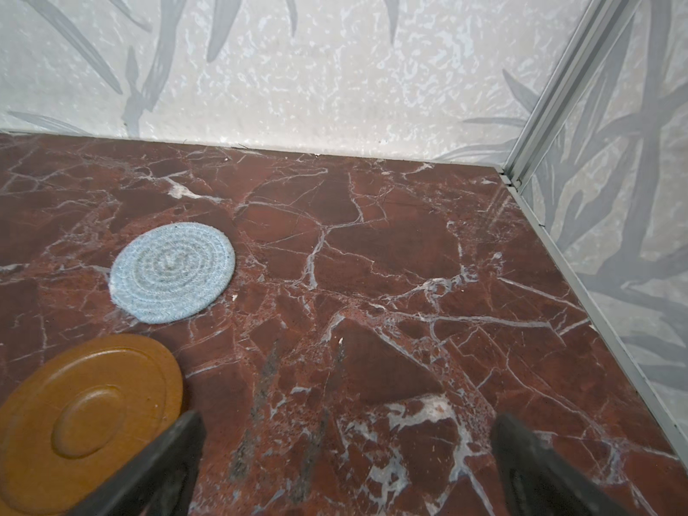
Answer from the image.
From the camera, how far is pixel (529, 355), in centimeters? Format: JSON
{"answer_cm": 25.3}
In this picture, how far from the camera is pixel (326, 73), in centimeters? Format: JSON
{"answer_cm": 39.9}
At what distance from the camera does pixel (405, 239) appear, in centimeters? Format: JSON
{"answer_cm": 33.0}
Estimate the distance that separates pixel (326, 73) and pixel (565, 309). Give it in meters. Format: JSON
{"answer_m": 0.389}
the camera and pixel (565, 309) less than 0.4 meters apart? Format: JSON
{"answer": true}
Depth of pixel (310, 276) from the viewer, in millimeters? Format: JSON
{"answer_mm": 284}
